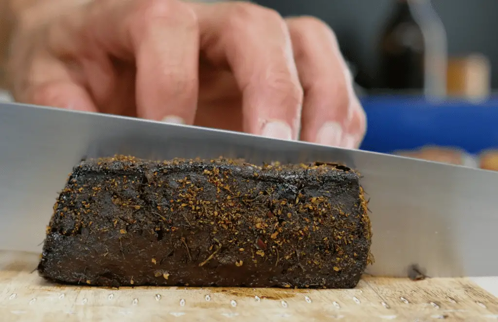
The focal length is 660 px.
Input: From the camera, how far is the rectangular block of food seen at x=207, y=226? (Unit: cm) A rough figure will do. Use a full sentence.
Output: Seen from the camera, the rectangular block of food seen at x=207, y=226 lies at a depth of 20cm.
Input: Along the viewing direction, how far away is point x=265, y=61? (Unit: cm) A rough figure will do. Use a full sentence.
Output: The photo places point x=265, y=61 at a depth of 25cm.
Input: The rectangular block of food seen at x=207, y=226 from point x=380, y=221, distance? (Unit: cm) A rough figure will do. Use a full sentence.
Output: From the rectangular block of food seen at x=207, y=226 to point x=380, y=221 it is 6cm.
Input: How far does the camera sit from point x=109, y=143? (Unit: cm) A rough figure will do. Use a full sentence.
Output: Point x=109, y=143 sits 21cm from the camera.
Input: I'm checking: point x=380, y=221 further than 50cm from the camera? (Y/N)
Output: N
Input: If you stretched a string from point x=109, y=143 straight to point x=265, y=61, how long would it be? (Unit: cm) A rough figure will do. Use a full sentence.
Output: Point x=109, y=143 and point x=265, y=61 sit about 7cm from each other.
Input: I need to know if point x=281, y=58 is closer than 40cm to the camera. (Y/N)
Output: Y
